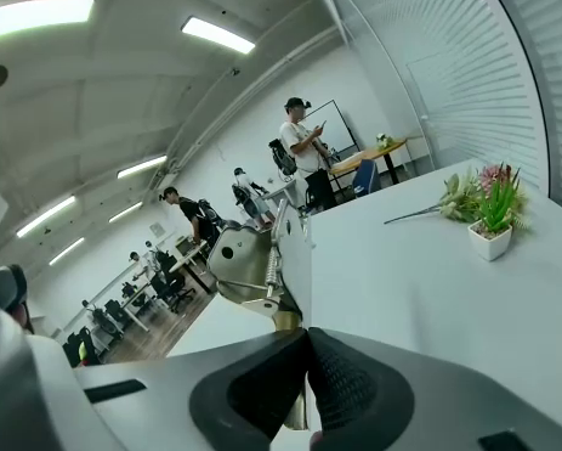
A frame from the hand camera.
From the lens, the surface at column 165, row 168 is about 5.07 m away.
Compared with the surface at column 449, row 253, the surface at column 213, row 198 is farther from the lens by 5.43 m.
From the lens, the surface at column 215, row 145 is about 4.73 m away.
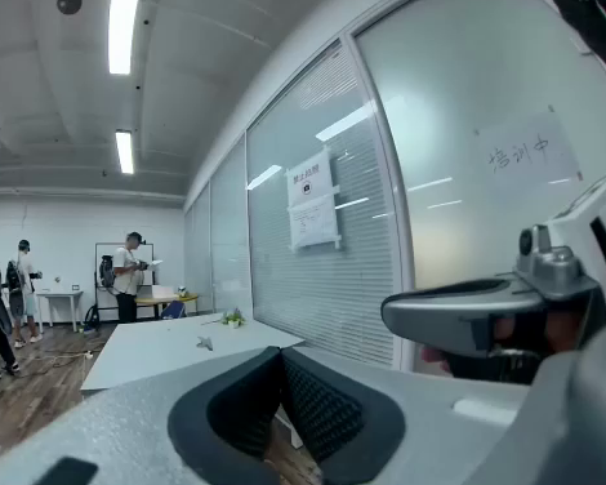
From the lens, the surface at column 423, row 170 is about 0.64 m away.
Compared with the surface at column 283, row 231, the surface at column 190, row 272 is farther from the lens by 2.17 m.
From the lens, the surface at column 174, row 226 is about 3.98 m away.
